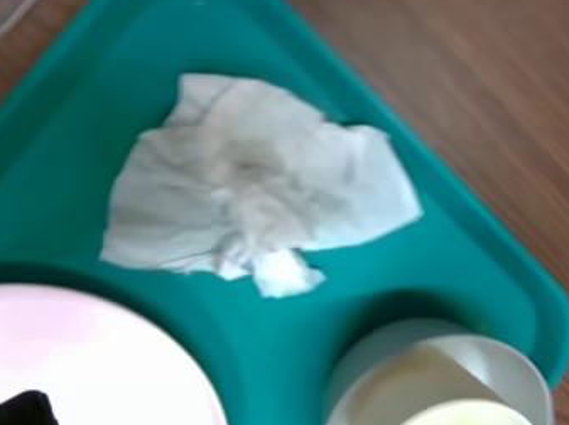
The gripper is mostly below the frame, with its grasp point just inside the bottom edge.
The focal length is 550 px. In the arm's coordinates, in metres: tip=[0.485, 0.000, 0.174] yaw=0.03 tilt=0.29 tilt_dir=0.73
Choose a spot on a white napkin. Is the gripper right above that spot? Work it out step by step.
White napkin: pixel (254, 184)
Where the gripper would land: (238, 209)
Error right in the picture ≈ 0.007 m
Error up in the picture ≈ 0.011 m
Picture right, in the arm's axes = (cos(yaw), sin(yaw)) = (cos(0.03), sin(0.03)) = (1.000, 0.030)
Picture up, in the arm's axes = (-sin(yaw), cos(yaw)) = (-0.030, 1.000)
Move = error right × picture right + error up × picture up = 0.007 × (1.000, 0.030) + 0.011 × (-0.030, 1.000) = (0.007, 0.011) m
Goal = tip + move = (0.485, 0.000) + (0.007, 0.011) = (0.492, 0.011) m
Length of the move = √(0.007² + 0.011²) = 0.013 m
Lined up (within 0.02 m)? 0.013 < 0.02, so yes
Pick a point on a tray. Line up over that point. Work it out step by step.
Tray: pixel (181, 16)
Where the gripper would land: (238, 209)
Error right in the picture ≈ -0.021 m
Error up in the picture ≈ 0.084 m
Picture right, in the arm's axes = (cos(yaw), sin(yaw)) = (cos(0.03), sin(0.03)) = (1.000, 0.030)
Picture up, in the arm's axes = (-sin(yaw), cos(yaw)) = (-0.030, 1.000)
Move = error right × picture right + error up × picture up = -0.021 × (1.000, 0.030) + 0.084 × (-0.030, 1.000) = (-0.024, 0.083) m
Goal = tip + move = (0.485, 0.000) + (-0.024, 0.083) = (0.461, 0.083) m
Length of the move = √((-0.024)² + 0.083²) = 0.086 m
Lined up already (within 0.02 m)? 0.086 ≥ 0.02, so no
